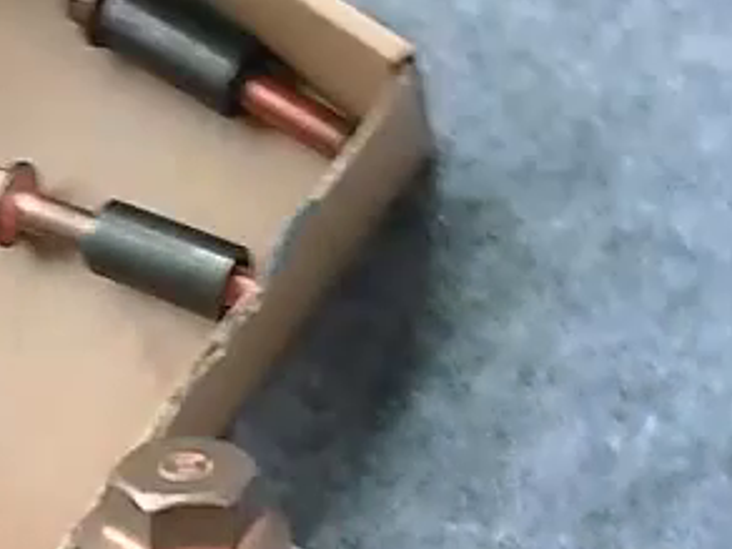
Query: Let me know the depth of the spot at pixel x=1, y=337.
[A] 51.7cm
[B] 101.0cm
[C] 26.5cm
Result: [C]
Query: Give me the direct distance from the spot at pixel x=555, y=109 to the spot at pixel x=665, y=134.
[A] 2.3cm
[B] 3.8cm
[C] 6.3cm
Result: [A]
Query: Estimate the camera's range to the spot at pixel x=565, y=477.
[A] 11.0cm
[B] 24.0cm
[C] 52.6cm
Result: [B]
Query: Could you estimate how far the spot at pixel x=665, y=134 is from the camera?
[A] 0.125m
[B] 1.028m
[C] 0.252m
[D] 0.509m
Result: [C]
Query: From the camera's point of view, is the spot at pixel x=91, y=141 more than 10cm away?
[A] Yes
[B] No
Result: [A]
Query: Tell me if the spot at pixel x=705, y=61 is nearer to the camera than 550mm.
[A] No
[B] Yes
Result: [B]
